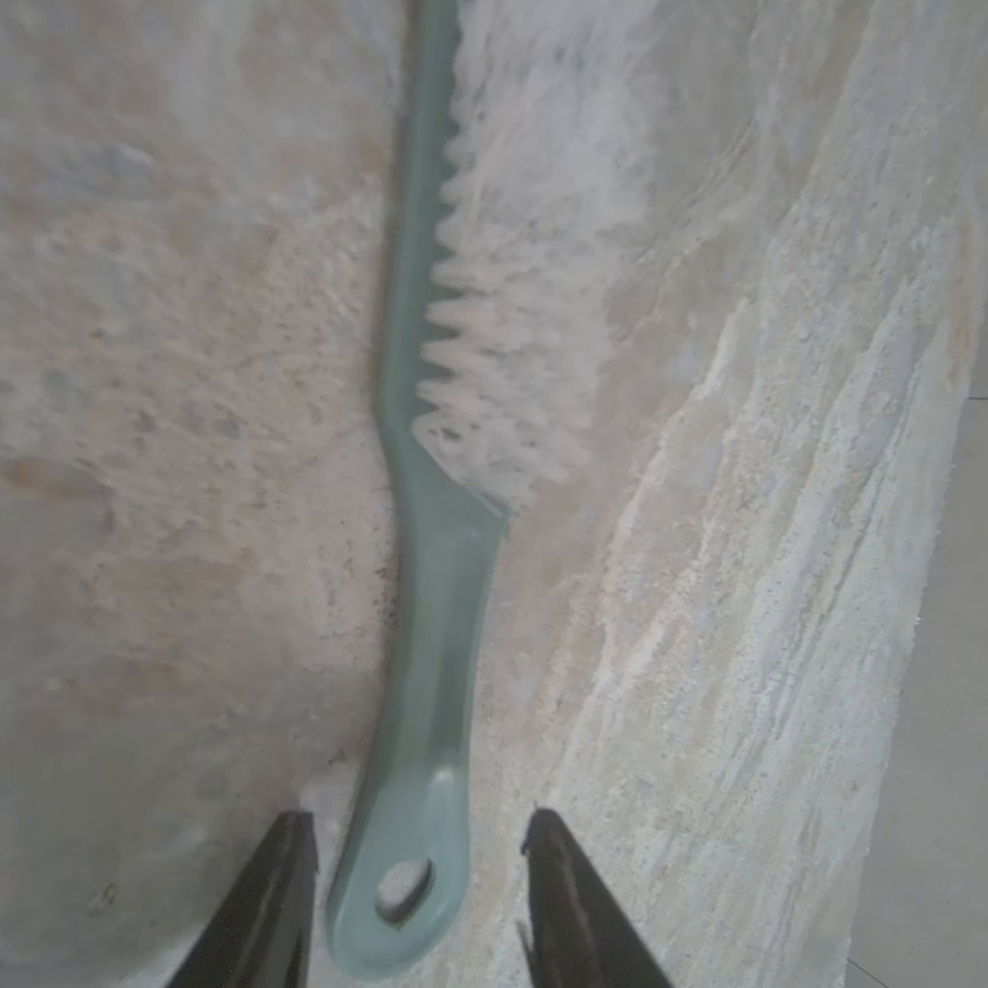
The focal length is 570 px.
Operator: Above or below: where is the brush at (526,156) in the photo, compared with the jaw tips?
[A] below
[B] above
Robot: B
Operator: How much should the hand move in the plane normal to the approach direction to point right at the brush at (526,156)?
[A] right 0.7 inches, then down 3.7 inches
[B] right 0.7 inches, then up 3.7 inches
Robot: B
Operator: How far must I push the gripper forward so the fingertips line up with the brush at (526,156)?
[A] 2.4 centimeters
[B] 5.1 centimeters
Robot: B
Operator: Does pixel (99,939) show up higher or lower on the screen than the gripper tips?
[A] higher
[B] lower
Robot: B
